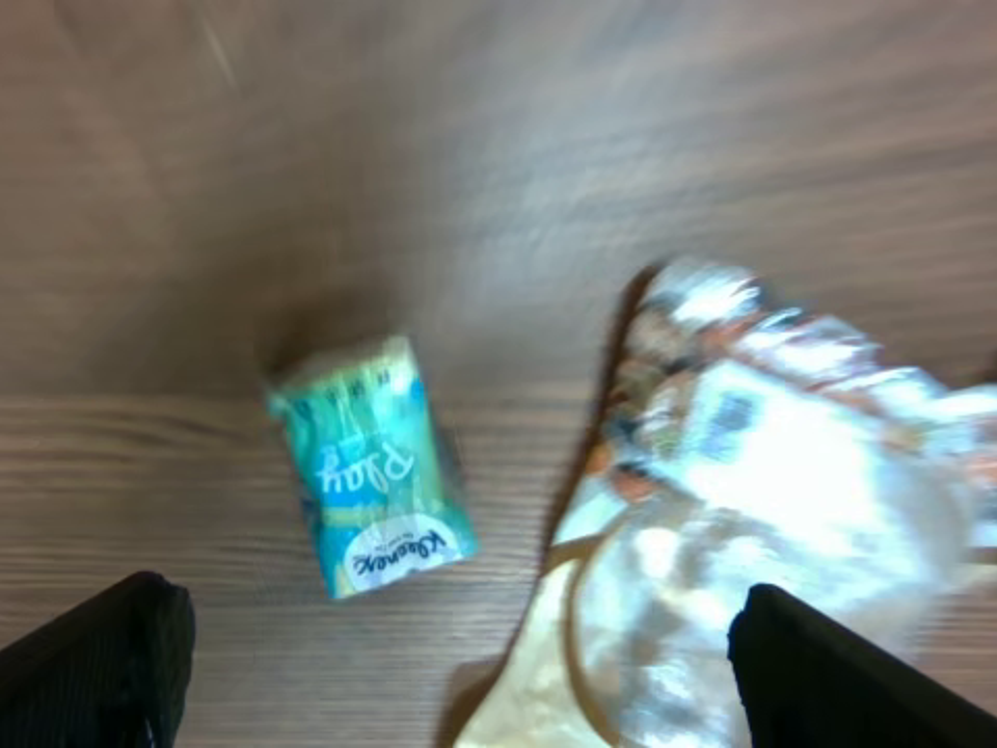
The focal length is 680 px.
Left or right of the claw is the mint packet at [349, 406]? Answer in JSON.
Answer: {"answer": "left"}
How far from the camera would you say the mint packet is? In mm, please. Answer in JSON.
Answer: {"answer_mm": 197}
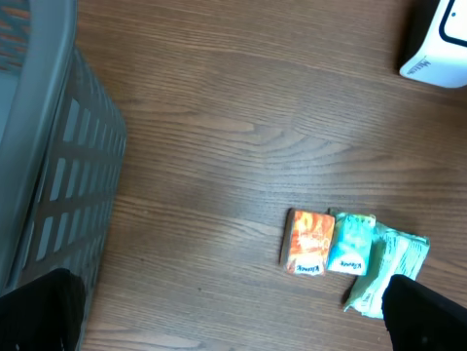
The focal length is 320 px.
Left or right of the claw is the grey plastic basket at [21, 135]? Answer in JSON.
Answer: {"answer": "left"}
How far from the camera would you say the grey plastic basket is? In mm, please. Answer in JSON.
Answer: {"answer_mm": 115}
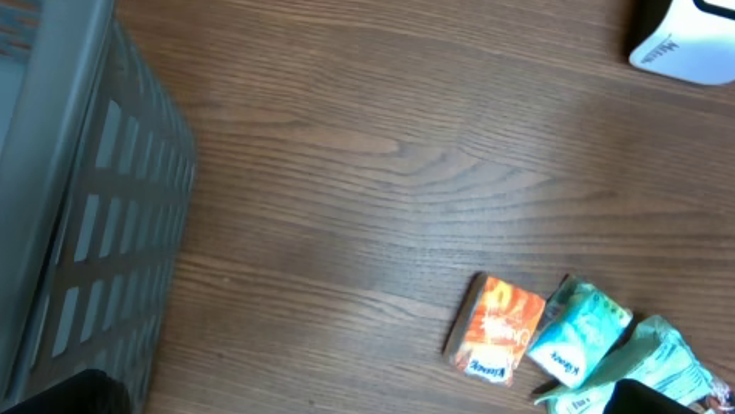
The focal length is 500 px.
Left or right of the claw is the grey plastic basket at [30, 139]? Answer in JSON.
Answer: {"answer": "left"}
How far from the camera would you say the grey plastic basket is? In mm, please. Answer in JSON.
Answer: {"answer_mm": 115}
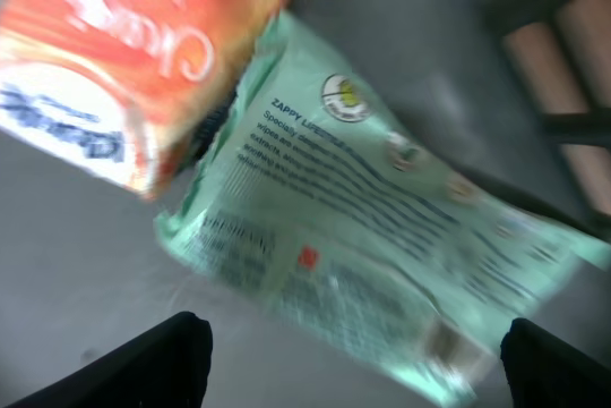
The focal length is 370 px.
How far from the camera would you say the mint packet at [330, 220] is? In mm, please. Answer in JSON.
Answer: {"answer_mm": 100}
